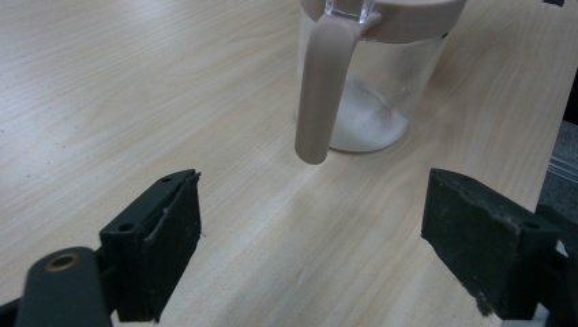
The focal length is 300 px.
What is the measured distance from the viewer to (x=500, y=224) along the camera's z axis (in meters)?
0.07

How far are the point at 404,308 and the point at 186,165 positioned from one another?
0.14 metres

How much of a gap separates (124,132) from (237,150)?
0.252ft

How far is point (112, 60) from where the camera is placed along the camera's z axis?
9.71 inches

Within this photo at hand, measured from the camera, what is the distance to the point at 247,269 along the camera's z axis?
0.462 ft

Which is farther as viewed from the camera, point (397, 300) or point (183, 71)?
point (183, 71)

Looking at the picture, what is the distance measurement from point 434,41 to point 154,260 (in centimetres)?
14.6

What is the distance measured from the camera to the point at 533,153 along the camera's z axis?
19.9 cm

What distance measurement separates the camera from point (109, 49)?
0.26 meters

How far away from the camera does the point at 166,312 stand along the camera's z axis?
0.13 meters

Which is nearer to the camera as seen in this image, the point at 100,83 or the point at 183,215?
the point at 183,215

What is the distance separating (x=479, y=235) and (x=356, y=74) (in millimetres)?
98

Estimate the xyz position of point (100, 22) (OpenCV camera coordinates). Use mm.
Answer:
(-185, -139, 287)

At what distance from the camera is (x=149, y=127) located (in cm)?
19.8

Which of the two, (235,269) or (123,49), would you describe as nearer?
(235,269)

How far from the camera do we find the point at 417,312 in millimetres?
132

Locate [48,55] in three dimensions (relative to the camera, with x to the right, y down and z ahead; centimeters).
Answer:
(-20.2, -9.1, 24.6)

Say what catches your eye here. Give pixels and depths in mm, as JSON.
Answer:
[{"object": "jar", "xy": [371, 87], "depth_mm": 154}]
